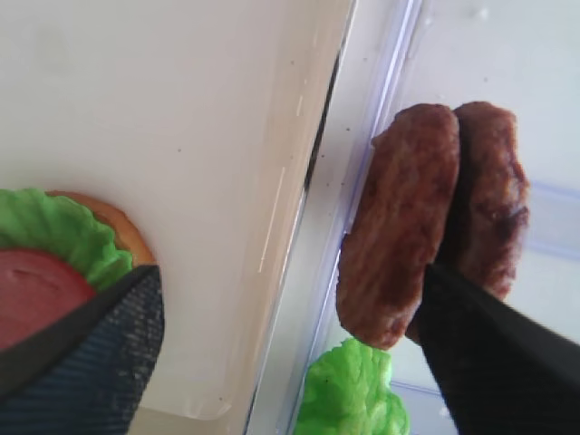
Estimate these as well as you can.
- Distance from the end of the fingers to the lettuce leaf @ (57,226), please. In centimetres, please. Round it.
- Around 14 cm.
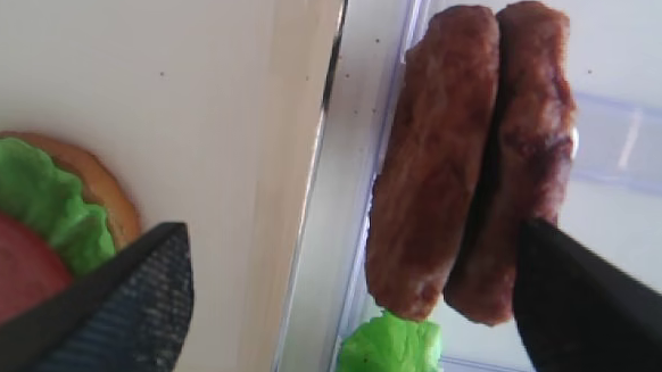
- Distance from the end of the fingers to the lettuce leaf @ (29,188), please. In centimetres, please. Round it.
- Around 14 cm.
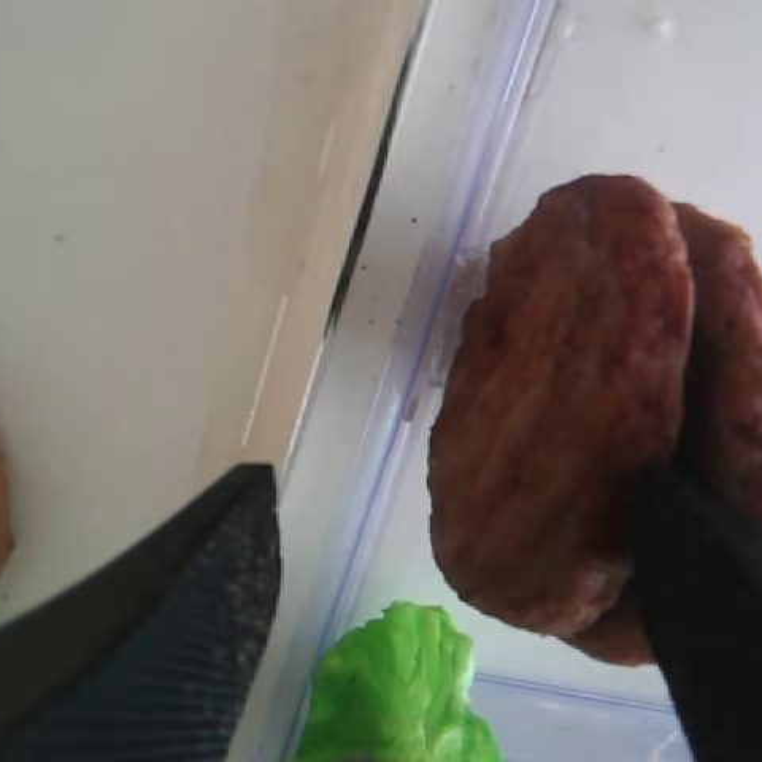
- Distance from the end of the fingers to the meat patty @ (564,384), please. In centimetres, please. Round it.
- Around 3 cm.
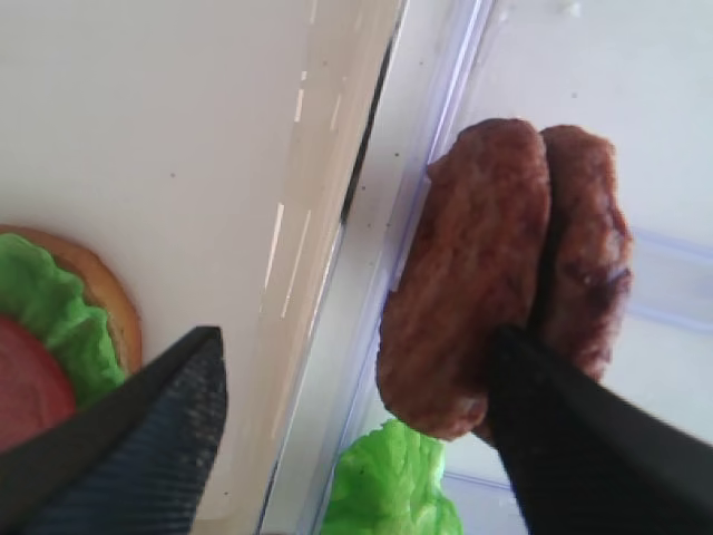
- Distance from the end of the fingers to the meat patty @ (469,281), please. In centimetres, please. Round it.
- Around 3 cm.
